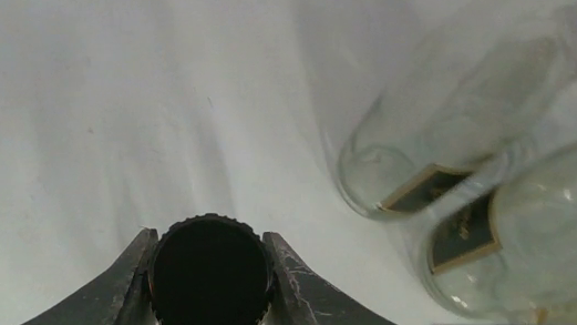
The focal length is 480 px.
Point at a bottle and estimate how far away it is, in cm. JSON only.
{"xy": [494, 63], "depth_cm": 22.9}
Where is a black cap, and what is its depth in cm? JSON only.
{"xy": [210, 280], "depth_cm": 11.3}
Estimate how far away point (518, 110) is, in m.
0.250
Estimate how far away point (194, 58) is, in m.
0.435
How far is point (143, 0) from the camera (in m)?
0.455
